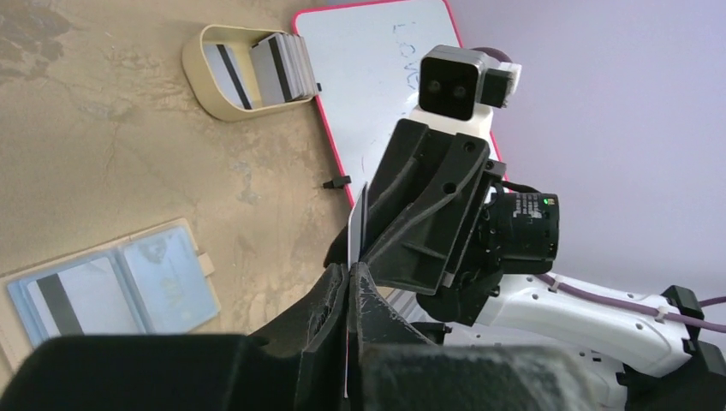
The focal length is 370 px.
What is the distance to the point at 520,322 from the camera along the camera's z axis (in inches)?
13.72

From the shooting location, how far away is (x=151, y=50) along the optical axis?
38.0 cm

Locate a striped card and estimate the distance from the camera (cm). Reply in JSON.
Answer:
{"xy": [59, 300], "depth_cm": 26.7}

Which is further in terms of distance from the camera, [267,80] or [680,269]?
[680,269]

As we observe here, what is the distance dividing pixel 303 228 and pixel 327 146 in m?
0.163

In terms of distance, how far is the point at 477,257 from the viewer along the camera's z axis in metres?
0.323

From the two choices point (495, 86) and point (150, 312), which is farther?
point (150, 312)

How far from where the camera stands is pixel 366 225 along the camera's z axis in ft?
0.621

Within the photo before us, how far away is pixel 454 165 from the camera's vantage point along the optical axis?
0.217 metres

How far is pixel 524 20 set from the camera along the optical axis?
606 mm

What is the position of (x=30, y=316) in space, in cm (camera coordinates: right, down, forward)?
(-23.5, 7.4, 25.3)

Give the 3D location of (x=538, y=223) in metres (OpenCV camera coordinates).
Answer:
(0.131, 0.011, 0.281)

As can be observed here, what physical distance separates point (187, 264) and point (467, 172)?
0.277 m

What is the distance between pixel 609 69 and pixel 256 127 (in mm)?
542

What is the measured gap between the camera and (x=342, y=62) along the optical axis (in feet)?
1.968

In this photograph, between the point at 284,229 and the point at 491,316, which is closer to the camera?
the point at 491,316

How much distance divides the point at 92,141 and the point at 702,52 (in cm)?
75.5

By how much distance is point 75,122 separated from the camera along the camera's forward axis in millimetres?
307
